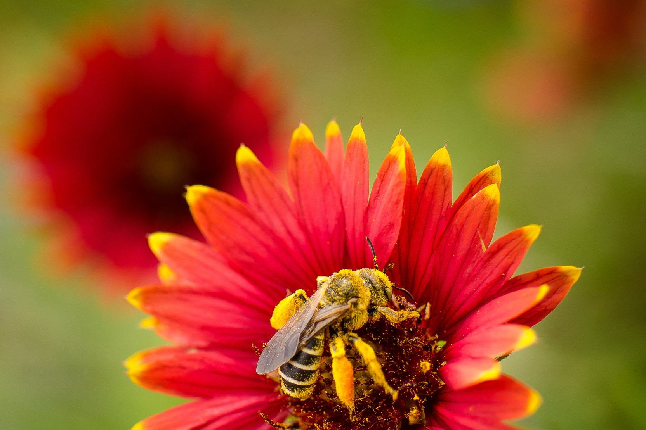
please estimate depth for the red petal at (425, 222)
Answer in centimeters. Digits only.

8.4

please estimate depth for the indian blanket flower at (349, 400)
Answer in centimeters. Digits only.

8.6

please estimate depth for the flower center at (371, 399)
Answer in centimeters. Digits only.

9.2

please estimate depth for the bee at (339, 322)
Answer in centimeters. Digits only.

9.0

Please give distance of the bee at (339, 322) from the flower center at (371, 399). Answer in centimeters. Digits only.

0.9

